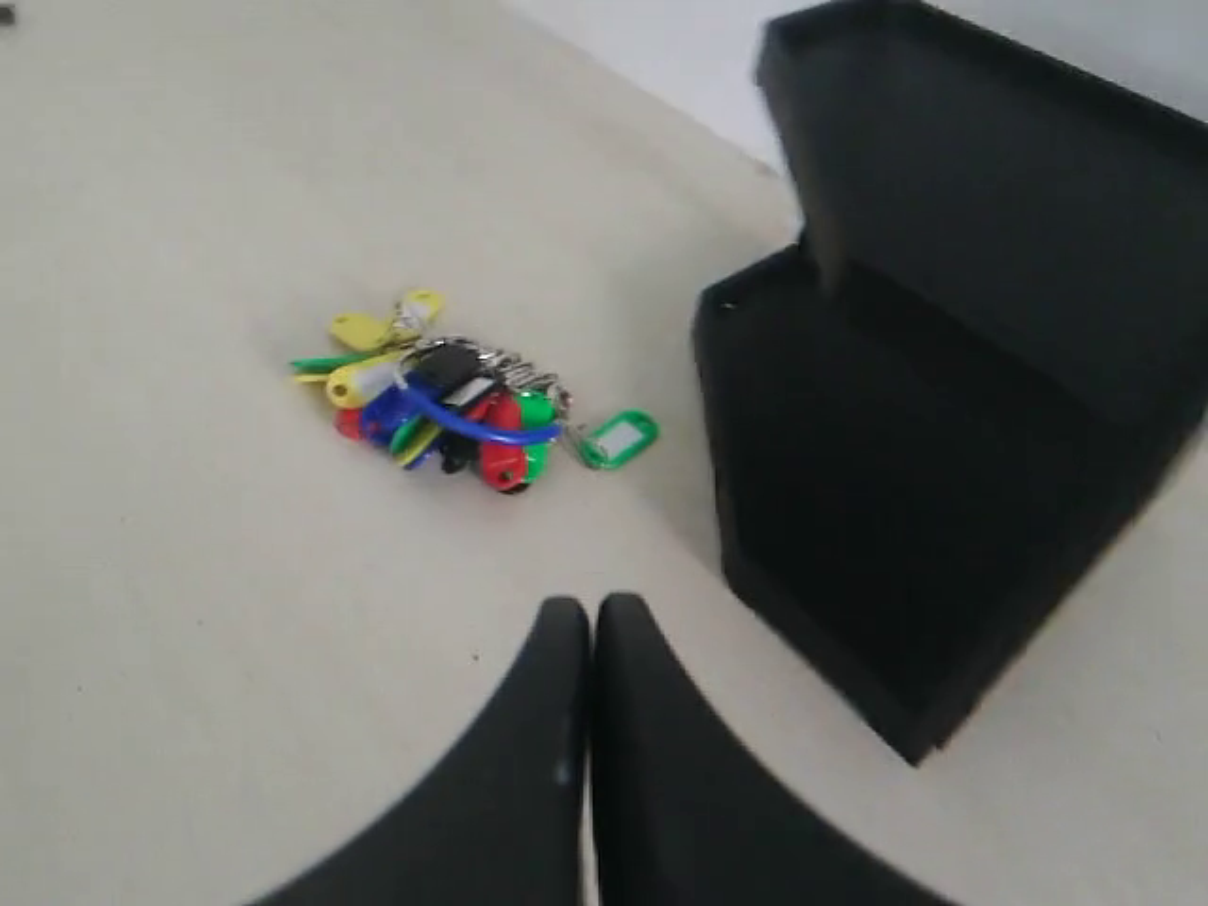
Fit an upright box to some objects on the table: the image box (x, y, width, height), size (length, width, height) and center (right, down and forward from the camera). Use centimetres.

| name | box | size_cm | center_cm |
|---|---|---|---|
| bunch of colorful keys | [291, 291, 368, 204] | [17.0, 11.0, 4.5] | [-6.8, -3.5, 46.5] |

